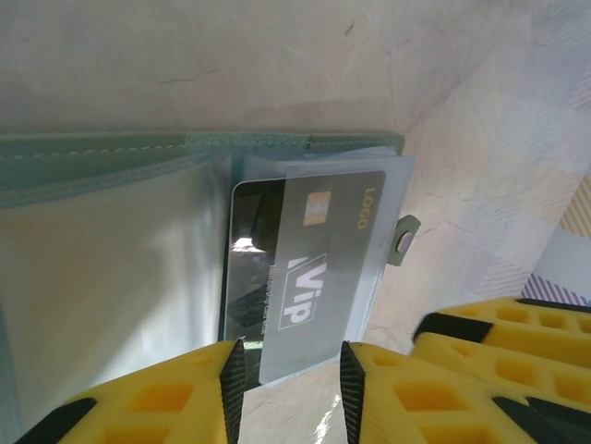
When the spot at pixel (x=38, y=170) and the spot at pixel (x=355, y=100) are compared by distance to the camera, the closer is the spot at pixel (x=38, y=170).
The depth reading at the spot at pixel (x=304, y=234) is 11.3 centimeters.
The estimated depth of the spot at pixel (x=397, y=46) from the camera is 13.2 centimeters.
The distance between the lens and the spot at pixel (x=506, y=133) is 23.9 centimeters.
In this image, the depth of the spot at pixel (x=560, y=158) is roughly 36.6 centimeters.
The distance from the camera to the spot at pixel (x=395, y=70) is 13.6 centimeters.
